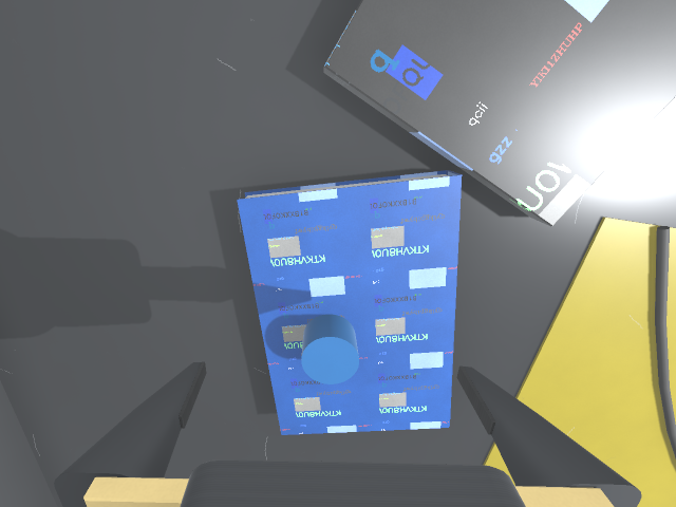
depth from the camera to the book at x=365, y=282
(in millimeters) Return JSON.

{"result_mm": 205}

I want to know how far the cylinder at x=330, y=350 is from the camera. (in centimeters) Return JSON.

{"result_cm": 19.2}

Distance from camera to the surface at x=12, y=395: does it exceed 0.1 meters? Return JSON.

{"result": true}

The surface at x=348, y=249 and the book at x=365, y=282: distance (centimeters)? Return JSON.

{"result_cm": 2.4}

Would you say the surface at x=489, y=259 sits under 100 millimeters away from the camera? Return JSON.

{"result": false}

